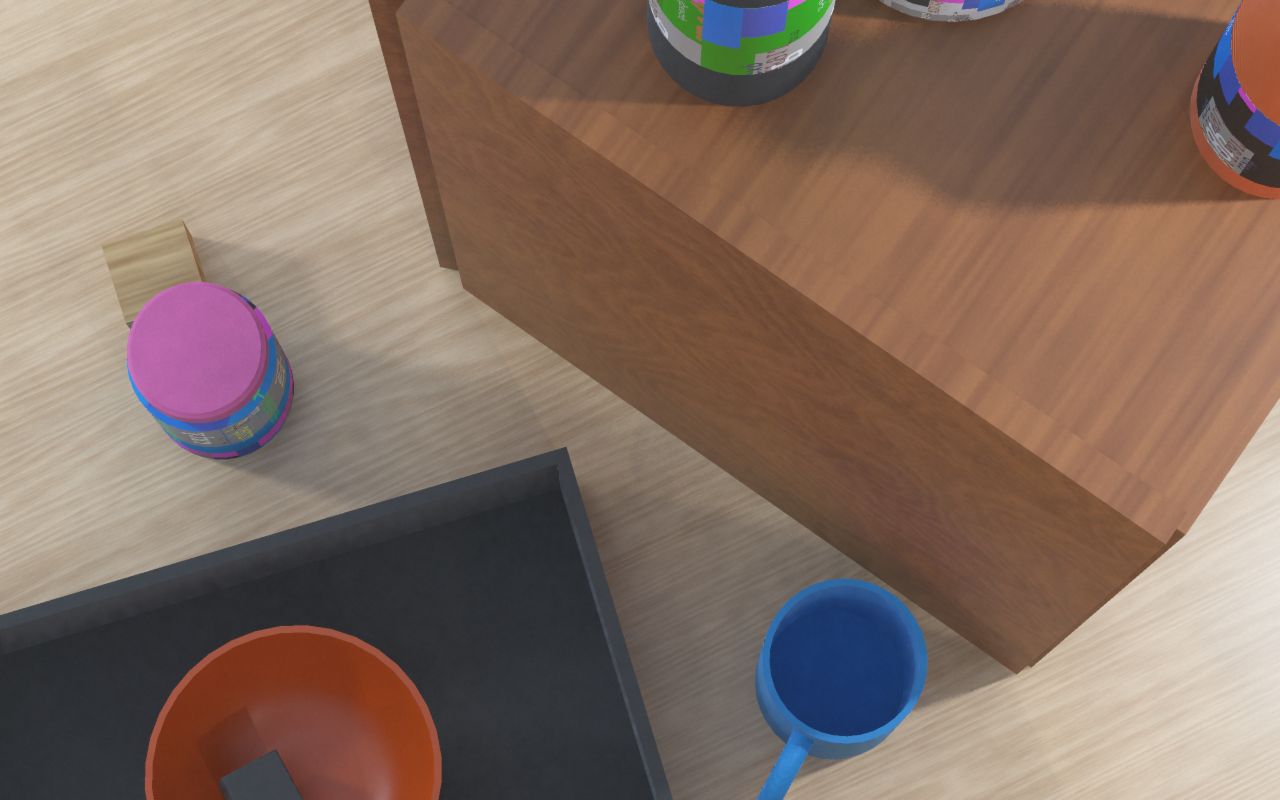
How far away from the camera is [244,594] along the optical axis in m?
1.566

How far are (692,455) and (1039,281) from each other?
0.460 m

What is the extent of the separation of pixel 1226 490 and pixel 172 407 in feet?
1.545

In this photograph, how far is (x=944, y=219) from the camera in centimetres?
114.0

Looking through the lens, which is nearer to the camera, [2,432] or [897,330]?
[897,330]

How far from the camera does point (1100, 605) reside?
1325 millimetres

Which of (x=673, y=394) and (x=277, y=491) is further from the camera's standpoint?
(x=277, y=491)

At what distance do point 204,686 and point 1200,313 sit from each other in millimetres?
539

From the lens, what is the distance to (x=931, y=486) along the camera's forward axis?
1.291 metres

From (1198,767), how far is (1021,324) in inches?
18.82

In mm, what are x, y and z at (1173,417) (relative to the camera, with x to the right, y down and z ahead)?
(171, 6, 1129)

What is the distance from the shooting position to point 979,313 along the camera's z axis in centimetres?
113.5

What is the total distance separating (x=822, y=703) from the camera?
1557mm

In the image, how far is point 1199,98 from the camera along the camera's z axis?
1.125 meters

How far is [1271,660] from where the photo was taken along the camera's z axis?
1564 millimetres

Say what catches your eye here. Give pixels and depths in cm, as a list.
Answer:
- block (151,265): 155.6 cm
- jar (210,370): 148.2 cm

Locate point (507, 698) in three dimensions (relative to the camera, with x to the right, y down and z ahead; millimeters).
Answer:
(-59, 132, 1558)

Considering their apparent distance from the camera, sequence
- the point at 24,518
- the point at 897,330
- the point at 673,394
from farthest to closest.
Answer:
the point at 24,518, the point at 673,394, the point at 897,330
